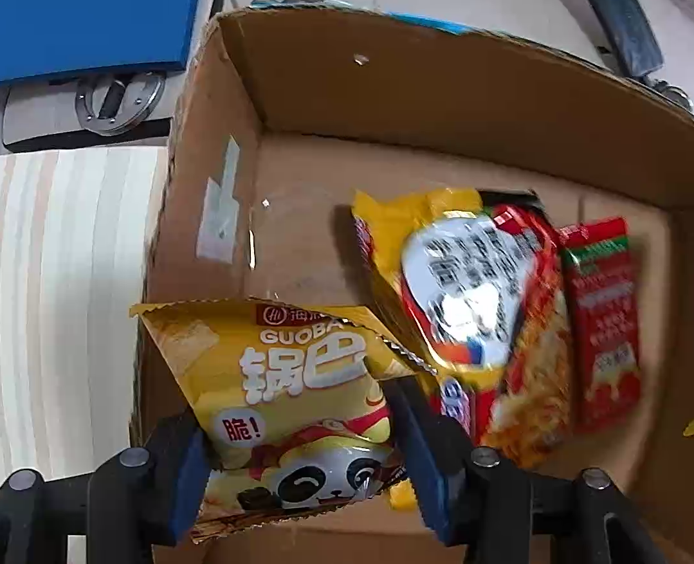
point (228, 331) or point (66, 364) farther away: Point (66, 364).
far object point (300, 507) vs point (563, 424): Point (563, 424).
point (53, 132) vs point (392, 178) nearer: Point (392, 178).
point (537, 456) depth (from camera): 204 mm.
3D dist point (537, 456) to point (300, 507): 172 mm.
